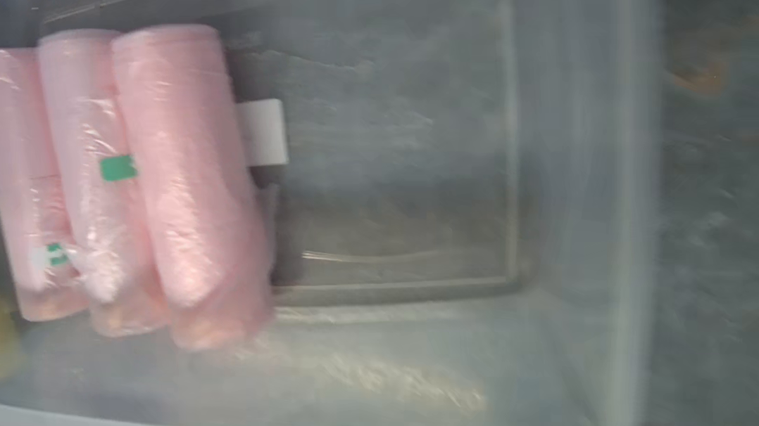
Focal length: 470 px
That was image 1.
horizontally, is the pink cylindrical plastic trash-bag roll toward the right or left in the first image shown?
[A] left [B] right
A
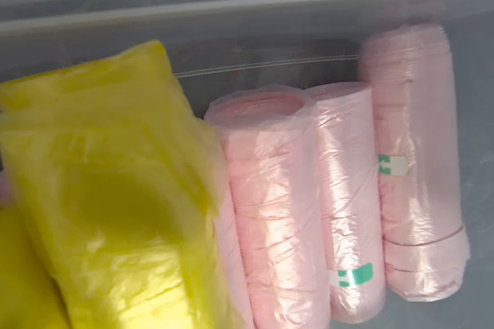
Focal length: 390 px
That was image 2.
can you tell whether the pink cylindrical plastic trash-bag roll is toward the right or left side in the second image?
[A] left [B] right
B
